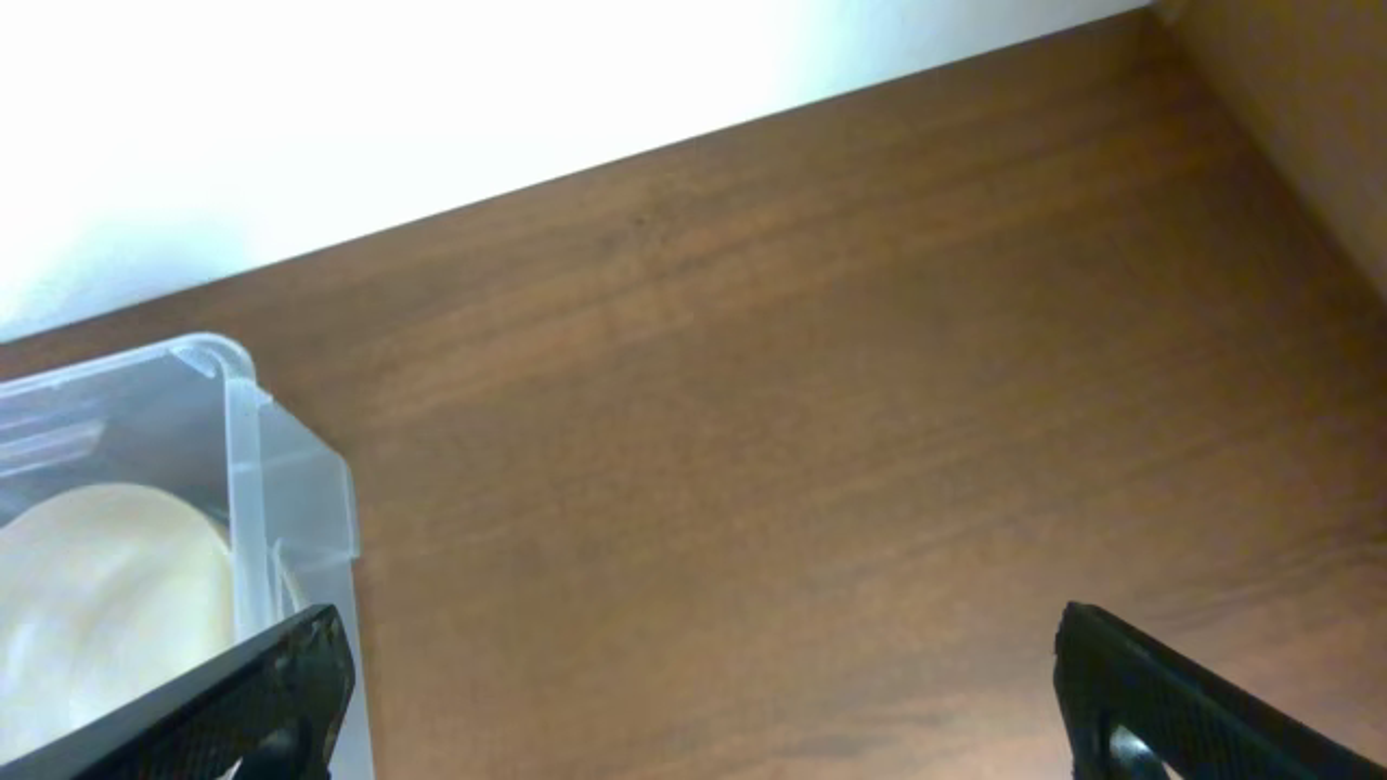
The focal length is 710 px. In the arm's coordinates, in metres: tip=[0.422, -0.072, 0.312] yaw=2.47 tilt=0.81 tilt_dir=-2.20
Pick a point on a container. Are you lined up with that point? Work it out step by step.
Container: pixel (157, 414)
Where the gripper would land, going straight down: (714, 664)
Error right in the picture ≈ -0.277 m
Error up in the picture ≈ 0.112 m
Picture right, in the arm's axes = (cos(yaw), sin(yaw)) = (cos(2.47), sin(2.47)) = (-0.783, 0.622)
Picture up, in the arm's axes = (-sin(yaw), cos(yaw)) = (-0.622, -0.783)
Move = error right · picture right + error up · picture up = -0.277 · (-0.783, 0.622) + 0.112 · (-0.622, -0.783) = (0.147, -0.260) m
Goal = tip + move = (0.422, -0.072) + (0.147, -0.260) = (0.569, -0.332) m
Distance to move = √(0.147² + (-0.260)²) = 0.299 m
Lined up (within 0.02 m)? 0.299 ≥ 0.02, so no
